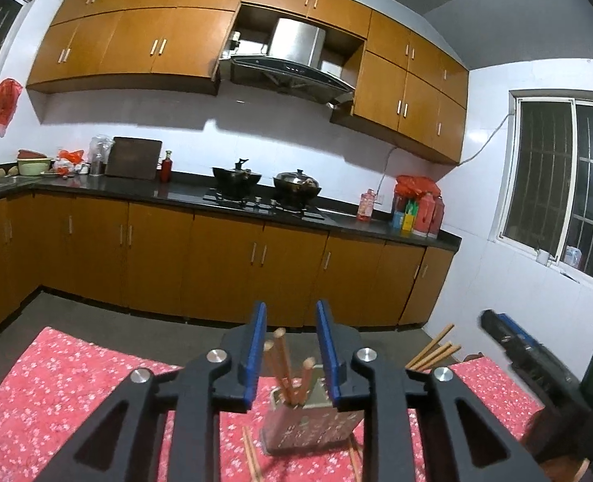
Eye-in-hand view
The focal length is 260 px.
Q: Point (129, 341) closer than the perforated metal utensil holder @ (309, 425)?
A: no
Q: Give an estimate of the distance between point (129, 341) and the perforated metal utensil holder @ (309, 425).
A: Around 4.2ft, point to point.
Q: depth of point (446, 179)
A: I'd say 6.5ft.
Q: How far off is point (322, 429) from whoever took this picture?
A: Estimated at 0.9ft.
Q: What distance separates point (398, 388) from the camera?
A: Somewhere near 0.2ft.
Q: Based on this photo, what's the distance between point (398, 388) and point (322, 429)?
A: I'd say 0.9ft.
